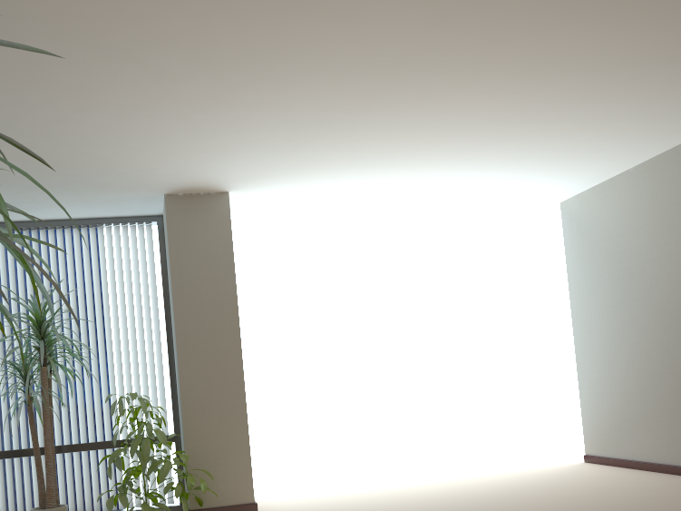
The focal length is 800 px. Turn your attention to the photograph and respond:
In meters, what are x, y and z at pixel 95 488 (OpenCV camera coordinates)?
(-2.47, 2.34, 7.76)

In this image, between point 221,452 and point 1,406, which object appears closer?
point 221,452

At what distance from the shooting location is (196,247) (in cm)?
748

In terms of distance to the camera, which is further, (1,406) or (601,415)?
(601,415)

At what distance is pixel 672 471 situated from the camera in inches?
301

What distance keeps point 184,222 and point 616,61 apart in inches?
155

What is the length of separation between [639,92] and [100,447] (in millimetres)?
5753

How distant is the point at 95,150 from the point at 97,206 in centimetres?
174

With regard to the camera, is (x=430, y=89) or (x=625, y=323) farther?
(x=625, y=323)

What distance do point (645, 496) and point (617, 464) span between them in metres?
2.08

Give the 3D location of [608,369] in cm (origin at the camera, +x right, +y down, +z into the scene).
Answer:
(290, 124, 870)

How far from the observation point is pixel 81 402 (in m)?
7.87

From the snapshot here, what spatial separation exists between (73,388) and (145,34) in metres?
4.64

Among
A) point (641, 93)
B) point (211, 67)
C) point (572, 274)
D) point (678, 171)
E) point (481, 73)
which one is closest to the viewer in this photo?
point (211, 67)

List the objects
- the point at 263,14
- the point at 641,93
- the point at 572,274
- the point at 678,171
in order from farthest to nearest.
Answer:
the point at 572,274
the point at 678,171
the point at 641,93
the point at 263,14

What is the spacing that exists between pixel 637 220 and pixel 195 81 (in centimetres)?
505

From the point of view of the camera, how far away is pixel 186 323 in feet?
24.0

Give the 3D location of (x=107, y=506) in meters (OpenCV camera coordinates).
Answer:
(-1.98, 2.12, 6.53)

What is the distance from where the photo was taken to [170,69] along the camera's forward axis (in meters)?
4.78

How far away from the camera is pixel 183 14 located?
163 inches

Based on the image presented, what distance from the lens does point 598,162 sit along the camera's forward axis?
7.96 m

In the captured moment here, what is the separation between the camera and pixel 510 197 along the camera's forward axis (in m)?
9.09

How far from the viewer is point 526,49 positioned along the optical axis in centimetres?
505
